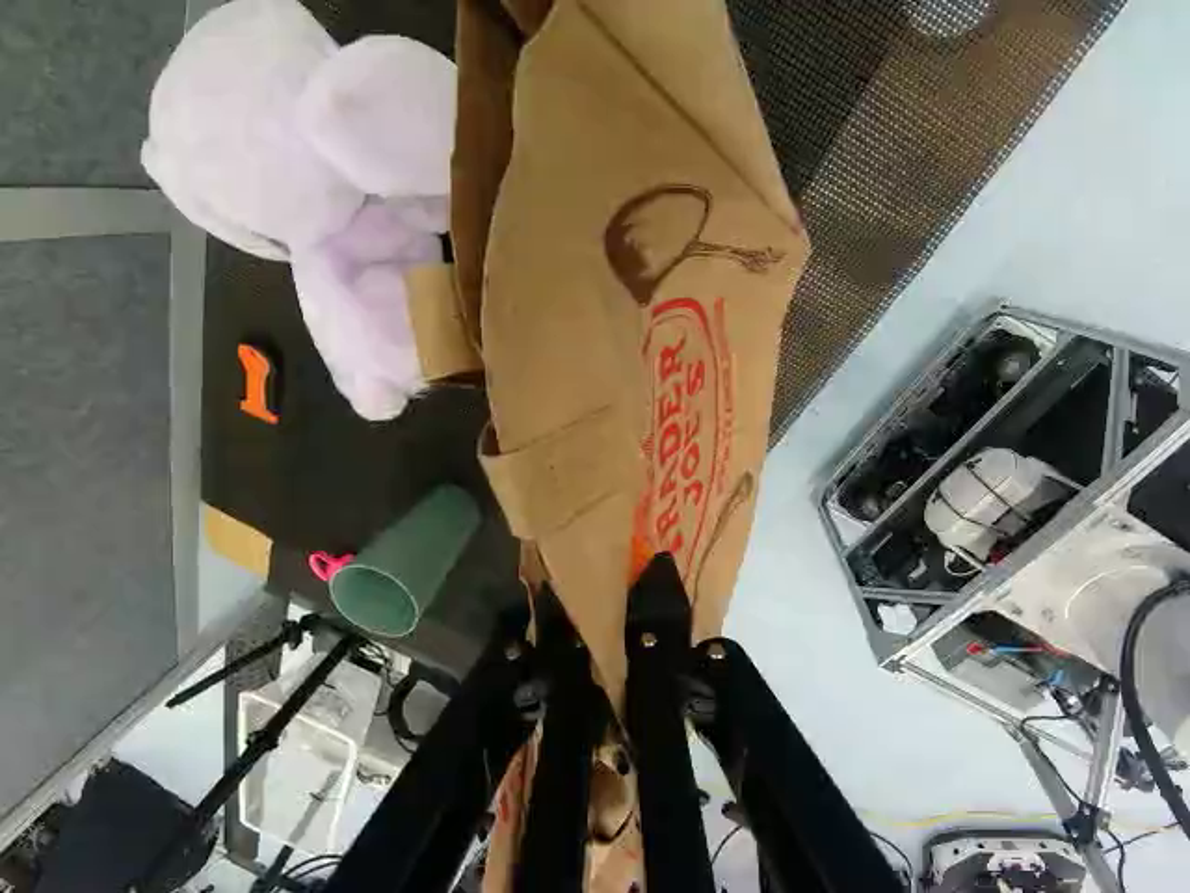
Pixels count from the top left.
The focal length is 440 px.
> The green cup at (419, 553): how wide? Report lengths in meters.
0.084 m
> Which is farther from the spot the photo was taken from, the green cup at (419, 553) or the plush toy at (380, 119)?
the green cup
